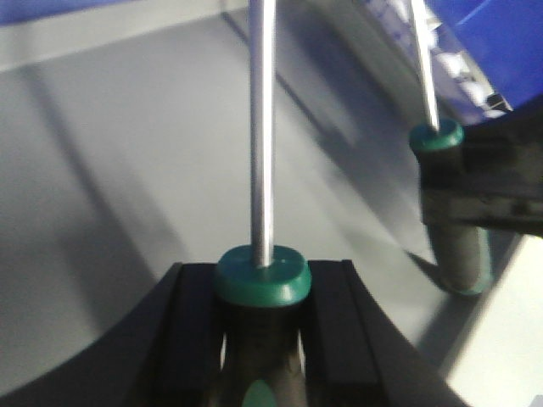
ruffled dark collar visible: NO
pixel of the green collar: (260, 275)
